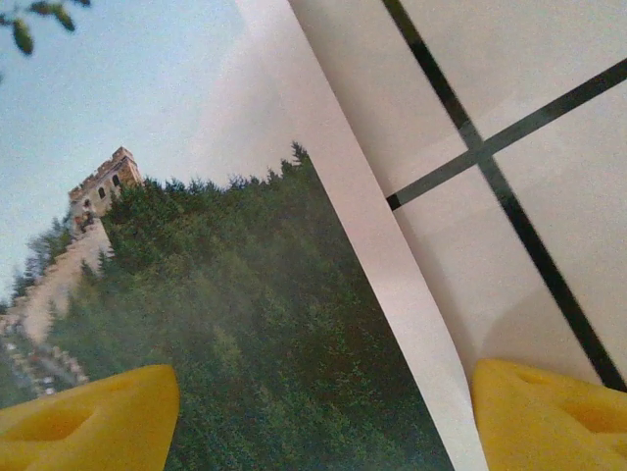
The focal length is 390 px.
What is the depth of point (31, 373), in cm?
19.4
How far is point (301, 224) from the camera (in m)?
0.117
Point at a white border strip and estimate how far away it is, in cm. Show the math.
Pixel: (379, 244)
Endpoints: (350, 240), (394, 219)
Size in the image = sqrt((394 - 350)**2 + (240 - 219)**2) = 49 px
Real size ~ 1.4 cm
Depth = focal length * real size / size in the image = 390 * 1.4 / 49 = 11.1 cm
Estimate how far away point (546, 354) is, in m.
0.086
